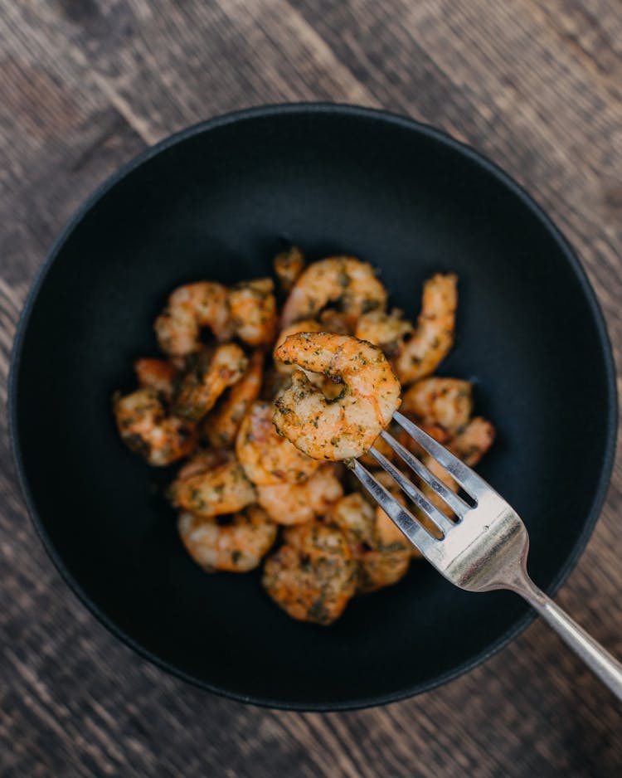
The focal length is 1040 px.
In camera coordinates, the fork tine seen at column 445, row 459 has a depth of 0.284 meters.
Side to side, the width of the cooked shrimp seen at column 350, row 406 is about 0.032 meters.
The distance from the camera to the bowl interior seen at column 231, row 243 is 0.339 meters.
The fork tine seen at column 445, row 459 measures 0.004 meters across.
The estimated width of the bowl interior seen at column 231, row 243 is 0.189 meters.
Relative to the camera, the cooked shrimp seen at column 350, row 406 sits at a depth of 0.273 meters.
